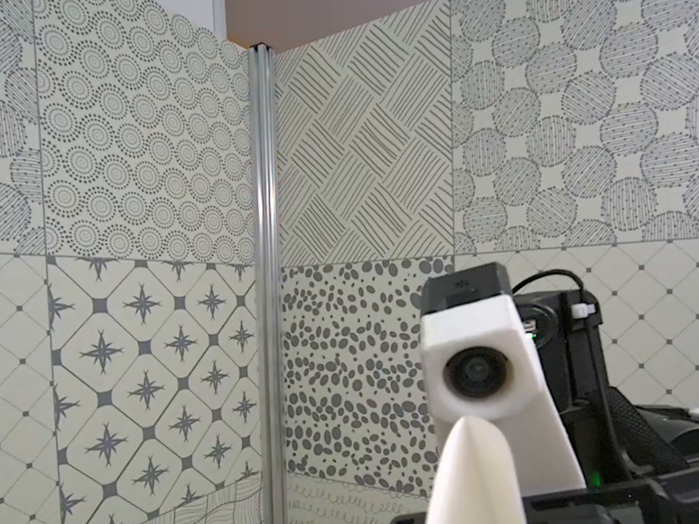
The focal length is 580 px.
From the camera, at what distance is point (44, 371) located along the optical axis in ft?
2.166

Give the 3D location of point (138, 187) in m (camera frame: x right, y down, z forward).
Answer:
(-0.293, -0.091, 0.810)

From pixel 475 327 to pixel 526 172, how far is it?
0.670 meters

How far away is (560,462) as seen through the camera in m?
0.209

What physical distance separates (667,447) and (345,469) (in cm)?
72.9

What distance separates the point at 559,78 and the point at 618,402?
59.1cm

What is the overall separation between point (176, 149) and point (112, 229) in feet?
0.551

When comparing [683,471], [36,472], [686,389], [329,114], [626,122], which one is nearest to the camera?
[683,471]

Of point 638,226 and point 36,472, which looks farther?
point 638,226

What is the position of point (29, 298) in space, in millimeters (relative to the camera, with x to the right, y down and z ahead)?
(-369, 42, 655)

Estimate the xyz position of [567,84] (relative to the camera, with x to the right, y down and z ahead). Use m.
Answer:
(0.275, -0.204, 0.784)

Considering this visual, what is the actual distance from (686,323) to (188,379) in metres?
0.672

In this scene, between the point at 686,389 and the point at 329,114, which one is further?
the point at 329,114

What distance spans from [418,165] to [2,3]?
0.551m

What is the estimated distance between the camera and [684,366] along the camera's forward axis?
2.306 feet

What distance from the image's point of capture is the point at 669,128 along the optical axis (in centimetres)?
72.5

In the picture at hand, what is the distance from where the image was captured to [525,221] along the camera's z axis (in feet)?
2.643

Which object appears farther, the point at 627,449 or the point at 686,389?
the point at 686,389

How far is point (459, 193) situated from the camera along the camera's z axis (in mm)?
855

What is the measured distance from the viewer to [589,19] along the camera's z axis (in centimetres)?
77.6

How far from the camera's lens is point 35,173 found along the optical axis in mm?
680

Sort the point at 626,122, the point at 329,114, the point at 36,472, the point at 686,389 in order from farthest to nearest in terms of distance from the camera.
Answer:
the point at 329,114 → the point at 626,122 → the point at 686,389 → the point at 36,472

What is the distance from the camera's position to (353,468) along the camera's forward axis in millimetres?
934
